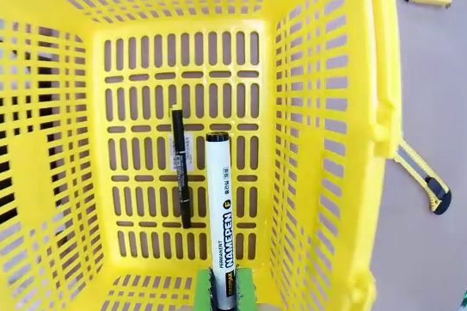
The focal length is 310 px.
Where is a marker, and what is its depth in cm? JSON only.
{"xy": [175, 113], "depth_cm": 29.5}
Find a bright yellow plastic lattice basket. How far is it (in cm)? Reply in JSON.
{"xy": [63, 76], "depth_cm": 25.0}
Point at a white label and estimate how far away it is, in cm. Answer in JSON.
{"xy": [189, 139], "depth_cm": 31.5}
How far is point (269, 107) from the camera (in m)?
0.30
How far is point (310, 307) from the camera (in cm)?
21.1
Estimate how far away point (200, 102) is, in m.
0.30
